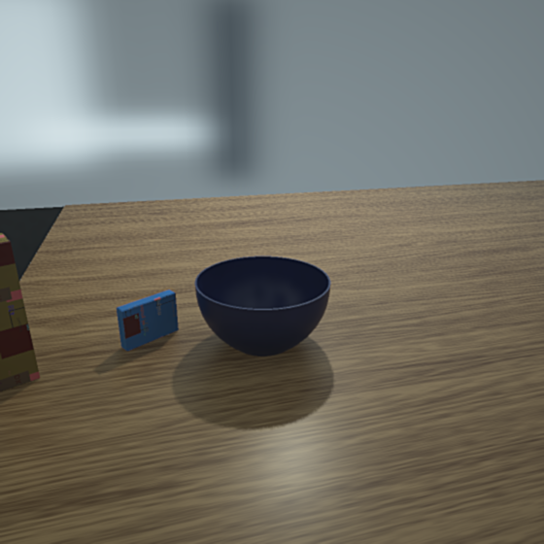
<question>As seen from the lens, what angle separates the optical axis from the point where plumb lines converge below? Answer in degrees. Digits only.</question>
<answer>68</answer>
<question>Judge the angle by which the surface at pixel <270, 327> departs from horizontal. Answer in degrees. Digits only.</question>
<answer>80</answer>
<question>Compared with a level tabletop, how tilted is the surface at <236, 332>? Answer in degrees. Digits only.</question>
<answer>72</answer>
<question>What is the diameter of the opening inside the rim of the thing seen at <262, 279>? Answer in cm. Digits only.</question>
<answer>12.2</answer>
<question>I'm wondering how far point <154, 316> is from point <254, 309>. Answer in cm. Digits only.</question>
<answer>12.2</answer>
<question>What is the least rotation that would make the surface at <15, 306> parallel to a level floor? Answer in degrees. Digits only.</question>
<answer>90</answer>
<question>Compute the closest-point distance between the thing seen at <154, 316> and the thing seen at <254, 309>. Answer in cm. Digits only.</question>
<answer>2.7</answer>
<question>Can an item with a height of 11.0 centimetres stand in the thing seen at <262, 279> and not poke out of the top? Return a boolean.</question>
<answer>false</answer>
